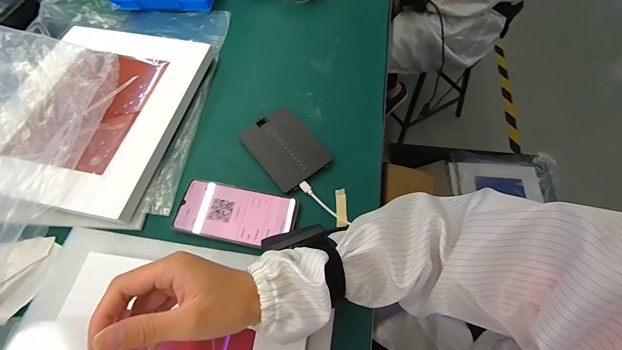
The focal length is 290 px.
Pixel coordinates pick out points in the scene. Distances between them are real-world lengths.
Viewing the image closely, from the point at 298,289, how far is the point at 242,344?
96 millimetres

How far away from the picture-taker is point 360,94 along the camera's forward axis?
0.455 m

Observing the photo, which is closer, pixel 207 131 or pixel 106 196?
pixel 106 196

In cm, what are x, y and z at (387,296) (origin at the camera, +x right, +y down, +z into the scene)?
(7.5, 12.0, 28.6)

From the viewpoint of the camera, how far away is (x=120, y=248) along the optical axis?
1.105ft

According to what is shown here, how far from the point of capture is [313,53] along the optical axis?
49.9cm

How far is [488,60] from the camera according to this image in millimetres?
1425

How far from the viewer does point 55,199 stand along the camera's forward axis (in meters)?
0.347

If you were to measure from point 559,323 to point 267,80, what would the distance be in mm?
448

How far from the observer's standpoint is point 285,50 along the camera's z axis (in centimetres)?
50.5

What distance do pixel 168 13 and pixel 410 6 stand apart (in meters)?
0.628

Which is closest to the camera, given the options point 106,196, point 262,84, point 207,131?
point 106,196

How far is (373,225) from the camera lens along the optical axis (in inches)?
10.77

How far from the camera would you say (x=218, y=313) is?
20.7 centimetres

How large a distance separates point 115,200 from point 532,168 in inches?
45.18

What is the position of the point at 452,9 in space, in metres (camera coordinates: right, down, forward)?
(0.366, -0.429, 0.749)

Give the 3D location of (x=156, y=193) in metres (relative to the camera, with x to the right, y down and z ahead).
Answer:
(-0.202, 0.024, 0.377)

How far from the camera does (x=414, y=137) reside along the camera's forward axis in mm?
1404

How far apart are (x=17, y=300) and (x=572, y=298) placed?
1.725 feet

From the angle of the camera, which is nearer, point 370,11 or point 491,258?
point 491,258

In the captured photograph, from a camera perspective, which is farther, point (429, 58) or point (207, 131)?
point (429, 58)

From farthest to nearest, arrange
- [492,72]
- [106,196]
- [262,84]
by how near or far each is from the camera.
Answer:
[492,72] > [262,84] > [106,196]

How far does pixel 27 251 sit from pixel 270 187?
0.952 ft
